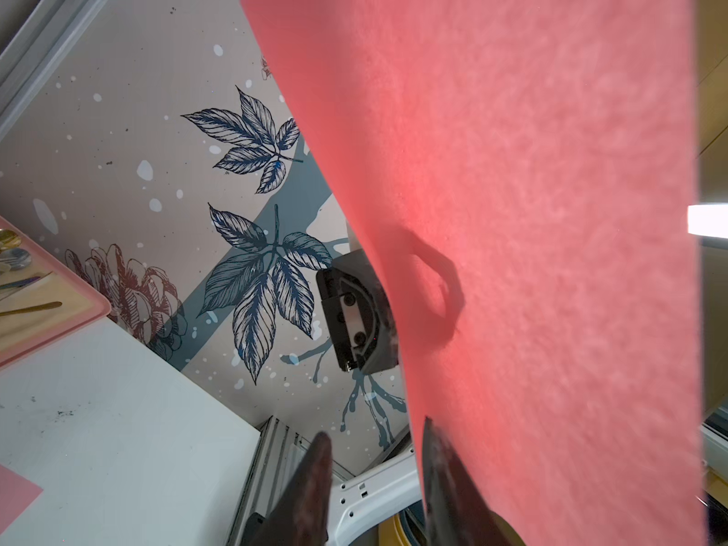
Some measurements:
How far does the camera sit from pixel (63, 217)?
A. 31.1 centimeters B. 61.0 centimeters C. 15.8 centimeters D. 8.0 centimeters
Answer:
B
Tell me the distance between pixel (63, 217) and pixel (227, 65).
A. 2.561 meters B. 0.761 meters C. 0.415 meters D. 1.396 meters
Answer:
C
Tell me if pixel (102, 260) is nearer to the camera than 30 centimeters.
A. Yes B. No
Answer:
B
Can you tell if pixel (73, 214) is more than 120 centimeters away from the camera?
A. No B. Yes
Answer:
A
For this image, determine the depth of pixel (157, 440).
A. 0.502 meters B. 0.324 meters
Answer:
A
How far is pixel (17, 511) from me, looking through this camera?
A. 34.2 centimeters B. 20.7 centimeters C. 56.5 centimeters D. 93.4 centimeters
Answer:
A
